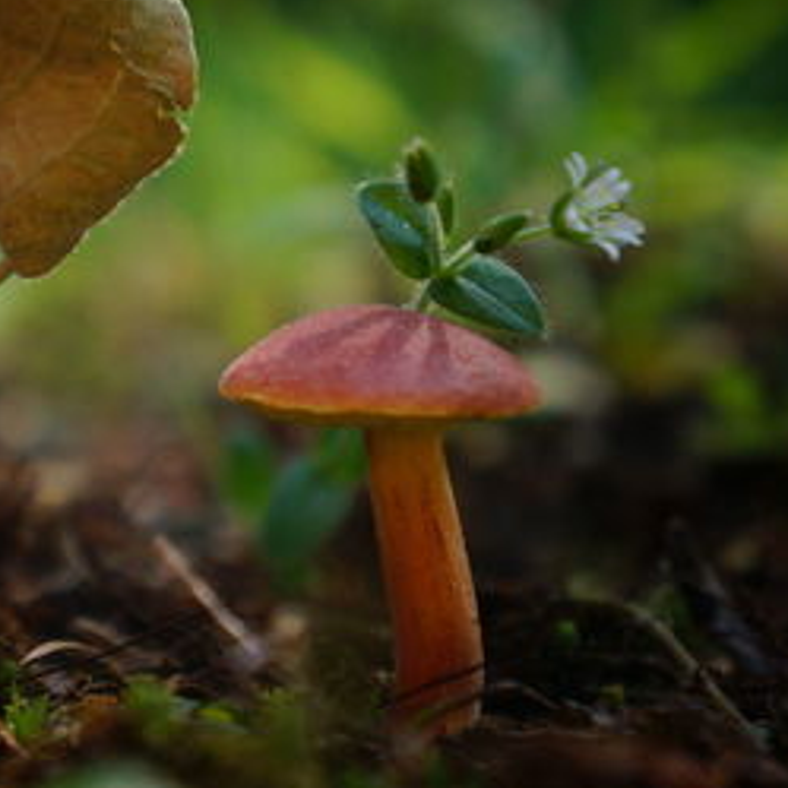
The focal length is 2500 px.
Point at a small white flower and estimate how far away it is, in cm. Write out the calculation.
Pixel: (596, 207)
Edges: (571, 153), (618, 257)
Size in pixels = √((618 − 571)² + (257 − 153)²) = 114 px
True size ≈ 1.0 cm
Distance from the camera = focal length × true size / size in pixels = 2500 × 1.0 / 114 = 21.9 cm
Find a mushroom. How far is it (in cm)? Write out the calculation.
Pixel: (403, 473)
Edges: (359, 308), (463, 726)
Size in pixels = √((463 − 359)² + (726 − 308)²) = 431 px
True size ≈ 3.6 cm
Distance from the camera = focal length × true size / size in pixels = 2500 × 3.6 / 431 = 20.9 cm
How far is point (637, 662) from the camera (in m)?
0.231
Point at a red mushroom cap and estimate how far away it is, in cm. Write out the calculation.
Pixel: (378, 371)
Edges: (229, 368), (530, 375)
Size in pixels = √((530 − 229)² + (375 − 368)²) = 301 px
True size ≈ 2.4 cm
Distance from the camera = focal length × true size / size in pixels = 2500 × 2.4 / 301 = 19.9 cm
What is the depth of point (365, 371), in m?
0.202
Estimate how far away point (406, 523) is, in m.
0.218
